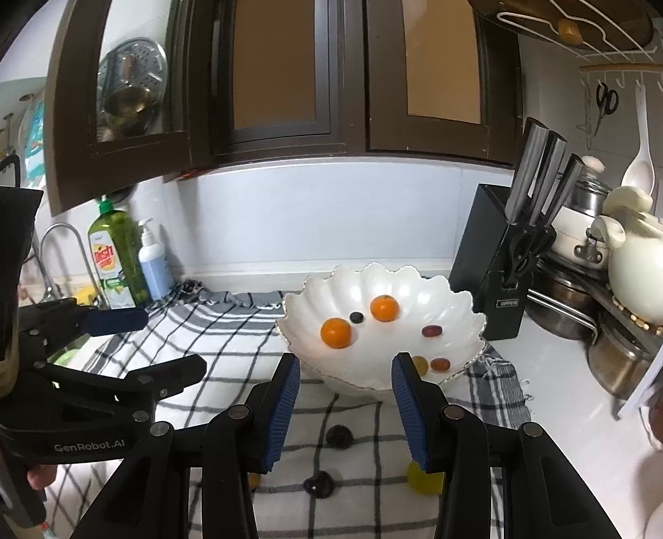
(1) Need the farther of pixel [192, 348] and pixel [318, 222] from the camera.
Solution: pixel [318, 222]
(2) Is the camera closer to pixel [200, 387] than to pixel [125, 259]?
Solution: yes
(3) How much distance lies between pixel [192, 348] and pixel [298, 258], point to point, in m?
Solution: 0.262
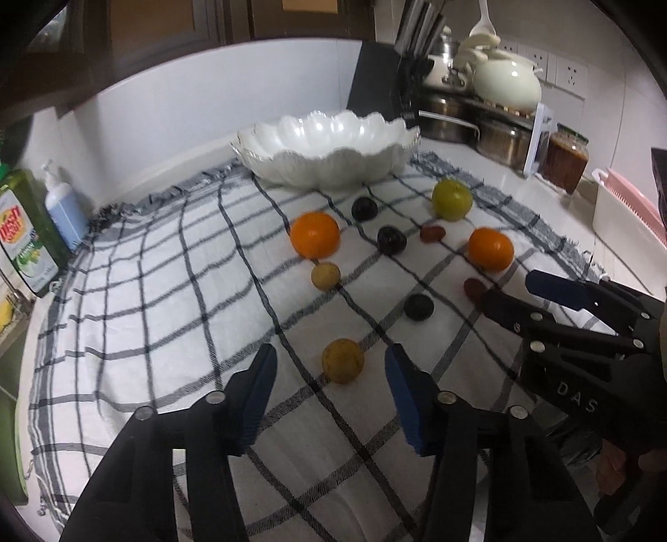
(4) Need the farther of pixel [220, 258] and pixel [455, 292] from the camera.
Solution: pixel [220, 258]
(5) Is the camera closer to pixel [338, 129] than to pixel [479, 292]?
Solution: no
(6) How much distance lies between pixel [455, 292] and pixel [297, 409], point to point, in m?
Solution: 0.152
